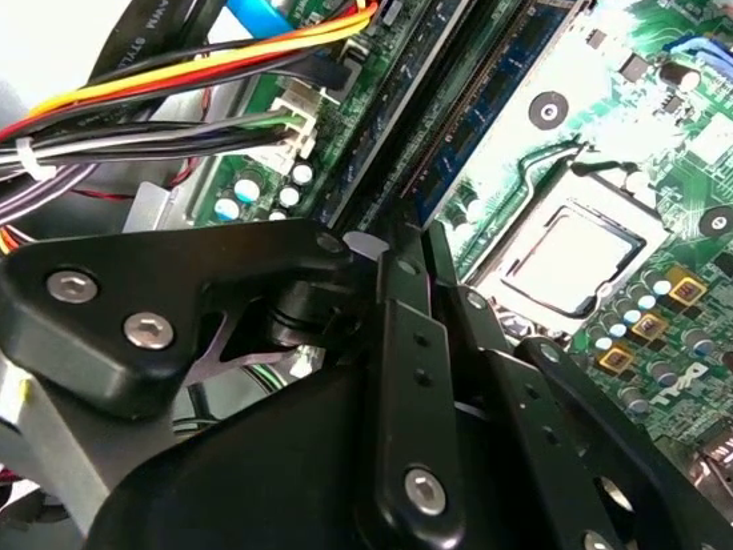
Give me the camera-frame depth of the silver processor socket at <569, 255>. Its depth is about 17.9 centimetres.
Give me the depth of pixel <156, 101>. Its depth is about 11.4 centimetres.
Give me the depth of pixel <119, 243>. Its depth is about 8.4 centimetres.
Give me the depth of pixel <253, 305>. Its depth is about 10.7 centimetres.
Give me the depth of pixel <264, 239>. Its depth is about 10.4 centimetres.
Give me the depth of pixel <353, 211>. Its depth is about 16.9 centimetres.
